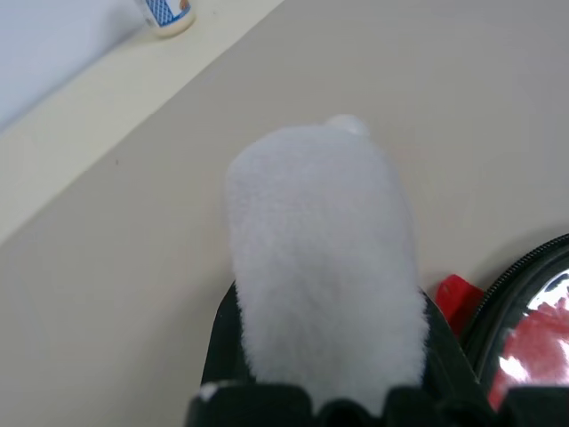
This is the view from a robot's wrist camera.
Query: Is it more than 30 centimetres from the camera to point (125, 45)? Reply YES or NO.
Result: YES
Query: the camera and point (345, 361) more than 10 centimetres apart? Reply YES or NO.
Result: NO
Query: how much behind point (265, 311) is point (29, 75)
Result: Approximately 34.0 centimetres
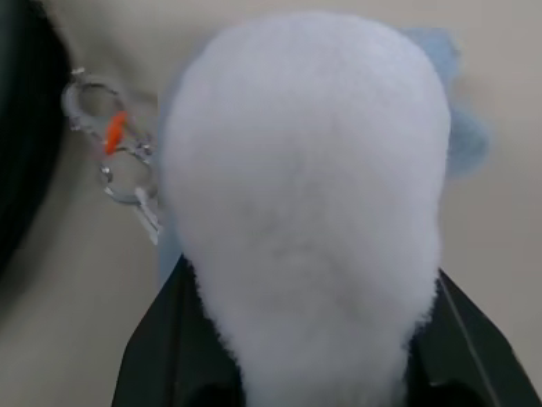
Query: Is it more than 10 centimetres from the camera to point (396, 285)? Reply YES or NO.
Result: NO
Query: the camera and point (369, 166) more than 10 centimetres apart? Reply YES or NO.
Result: NO
